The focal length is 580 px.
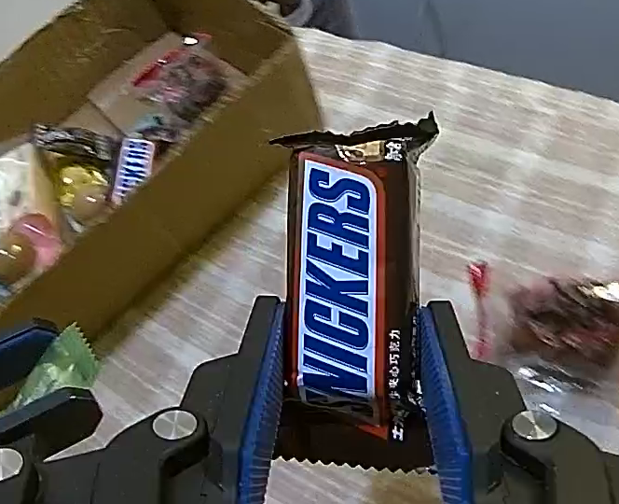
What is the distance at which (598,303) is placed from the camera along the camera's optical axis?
0.618ft

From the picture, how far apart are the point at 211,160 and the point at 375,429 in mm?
164

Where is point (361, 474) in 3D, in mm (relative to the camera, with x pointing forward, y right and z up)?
(214, 19, -88)

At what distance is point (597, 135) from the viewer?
0.258m

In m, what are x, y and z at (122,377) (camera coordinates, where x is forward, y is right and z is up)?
(0.258, -0.088, -0.061)

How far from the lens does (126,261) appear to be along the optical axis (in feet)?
0.821

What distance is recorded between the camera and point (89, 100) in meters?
0.360

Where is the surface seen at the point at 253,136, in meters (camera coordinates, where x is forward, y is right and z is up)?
(0.261, -0.026, 0.053)

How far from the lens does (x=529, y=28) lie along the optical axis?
0.704m

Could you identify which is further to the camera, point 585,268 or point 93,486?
point 585,268

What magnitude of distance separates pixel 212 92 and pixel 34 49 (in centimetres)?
13.8

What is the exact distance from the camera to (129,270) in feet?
0.839

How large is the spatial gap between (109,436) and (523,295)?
188 millimetres

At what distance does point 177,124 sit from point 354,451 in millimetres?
223

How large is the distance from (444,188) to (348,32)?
0.700 meters

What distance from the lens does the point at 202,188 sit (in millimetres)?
258

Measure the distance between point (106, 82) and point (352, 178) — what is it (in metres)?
0.299

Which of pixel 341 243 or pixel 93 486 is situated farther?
pixel 341 243

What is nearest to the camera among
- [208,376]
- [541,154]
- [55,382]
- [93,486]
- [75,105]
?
[93,486]

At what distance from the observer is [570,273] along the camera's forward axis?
9.03 inches

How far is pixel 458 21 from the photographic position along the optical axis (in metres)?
0.763

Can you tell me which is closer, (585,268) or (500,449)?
(500,449)

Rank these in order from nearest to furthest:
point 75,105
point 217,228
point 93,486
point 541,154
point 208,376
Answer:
1. point 93,486
2. point 208,376
3. point 541,154
4. point 217,228
5. point 75,105
